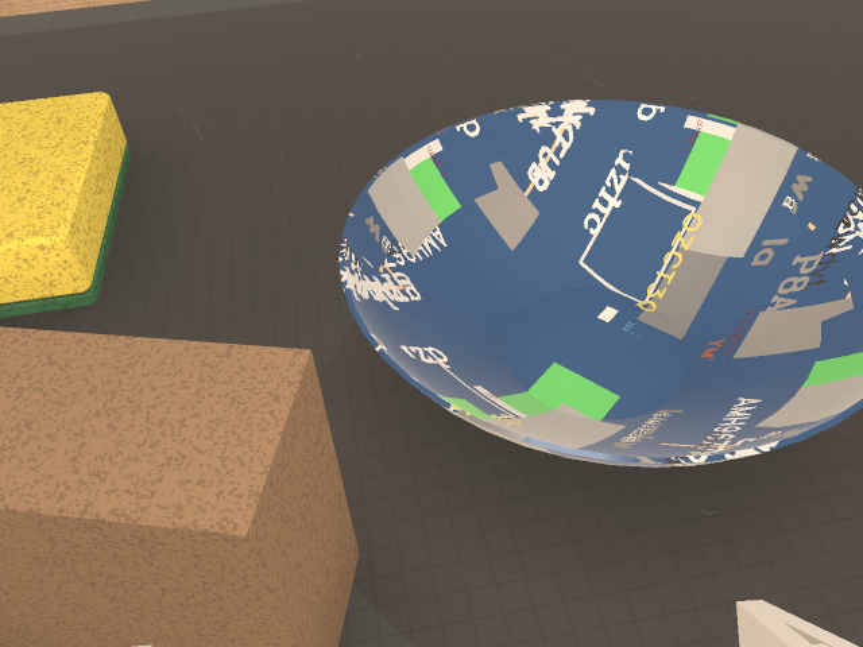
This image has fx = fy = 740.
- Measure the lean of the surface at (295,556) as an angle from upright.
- around 0°
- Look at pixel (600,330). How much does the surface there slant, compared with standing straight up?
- around 90°
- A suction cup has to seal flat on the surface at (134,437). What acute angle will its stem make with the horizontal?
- around 90°
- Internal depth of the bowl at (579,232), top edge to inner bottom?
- around 49 millimeters
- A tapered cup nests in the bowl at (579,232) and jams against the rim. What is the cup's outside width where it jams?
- around 158 millimeters
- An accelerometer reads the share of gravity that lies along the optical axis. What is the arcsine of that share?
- around 45°
